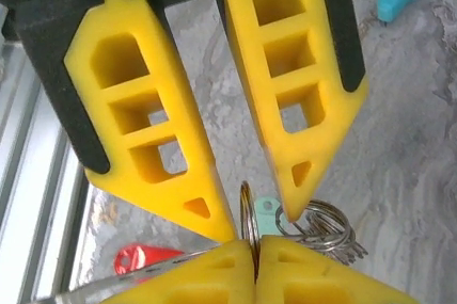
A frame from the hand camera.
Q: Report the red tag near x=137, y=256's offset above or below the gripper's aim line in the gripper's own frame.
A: down 0.127 m
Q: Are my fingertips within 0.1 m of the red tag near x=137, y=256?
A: nope
